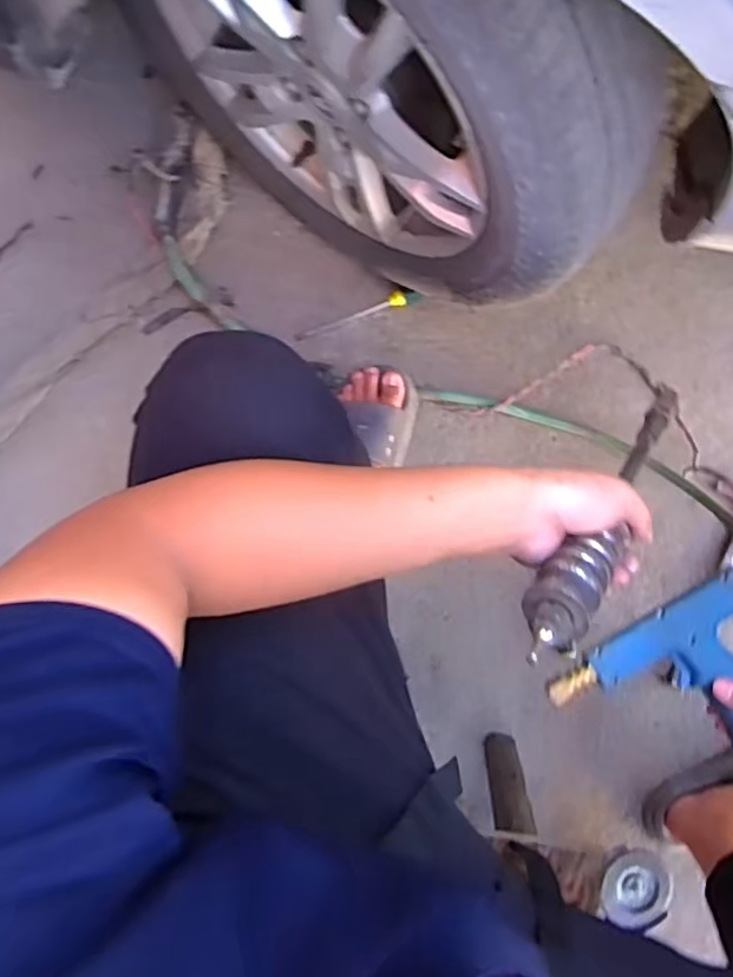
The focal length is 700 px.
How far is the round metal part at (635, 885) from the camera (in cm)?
89.3
